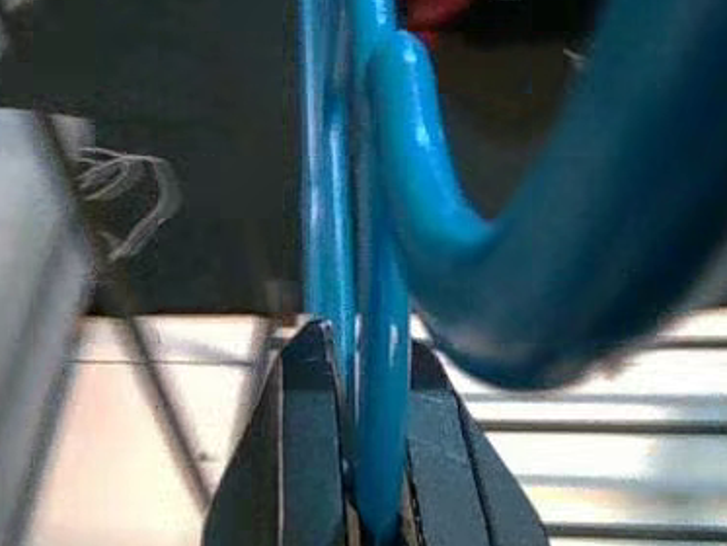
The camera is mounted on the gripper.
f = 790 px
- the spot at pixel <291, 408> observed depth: 8 centimeters
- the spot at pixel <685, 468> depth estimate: 94 centimeters
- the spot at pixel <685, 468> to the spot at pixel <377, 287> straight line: 96 centimeters
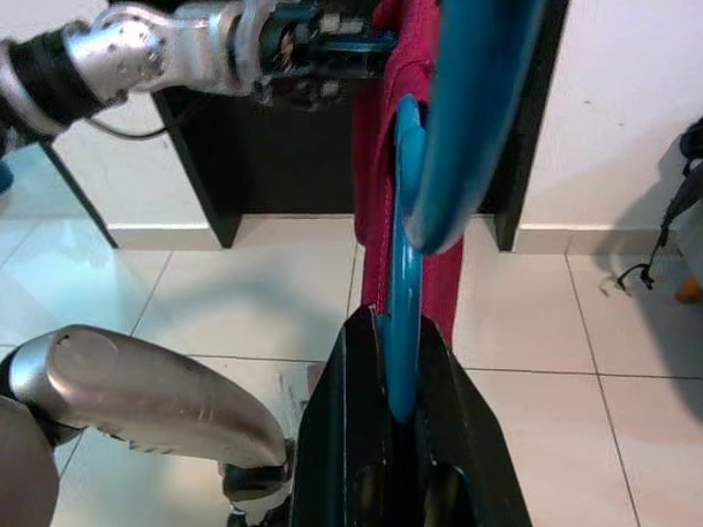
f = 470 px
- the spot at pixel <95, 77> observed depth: 31 centimeters
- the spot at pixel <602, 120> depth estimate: 92 centimeters
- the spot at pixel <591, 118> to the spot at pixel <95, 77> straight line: 90 centimeters
